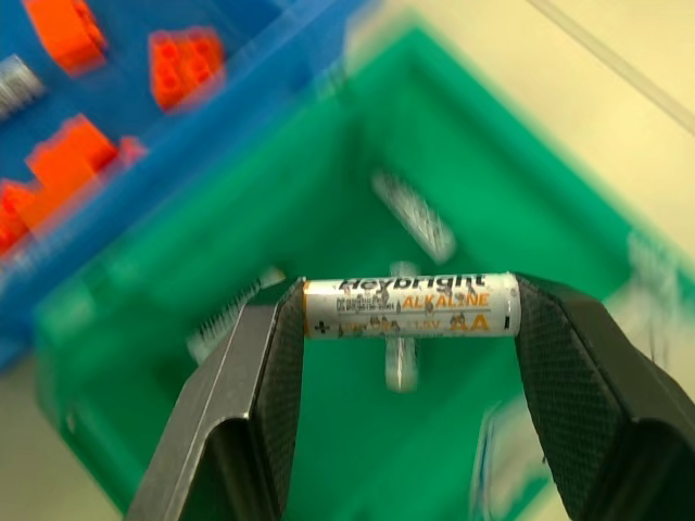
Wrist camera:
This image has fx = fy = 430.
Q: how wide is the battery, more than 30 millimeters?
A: no
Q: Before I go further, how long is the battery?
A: That's around 46 millimeters.
